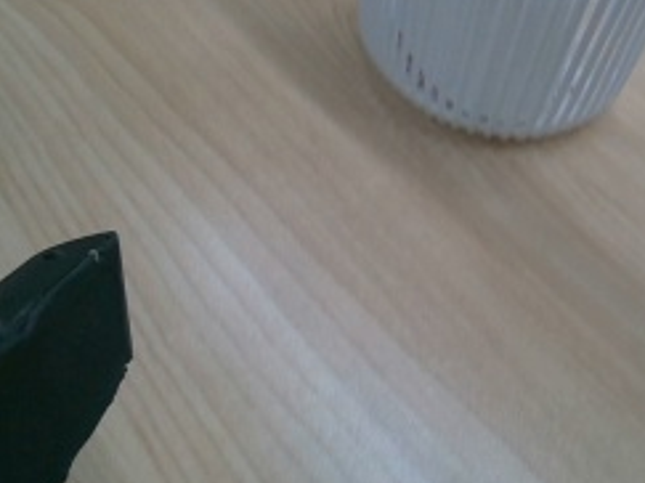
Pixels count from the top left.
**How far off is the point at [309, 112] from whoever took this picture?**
Depth: 24 cm.

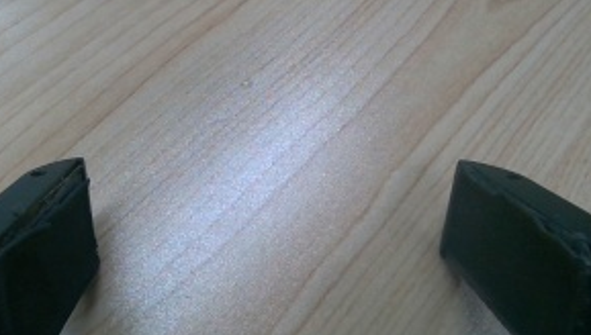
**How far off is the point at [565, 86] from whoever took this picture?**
Depth: 14 cm.

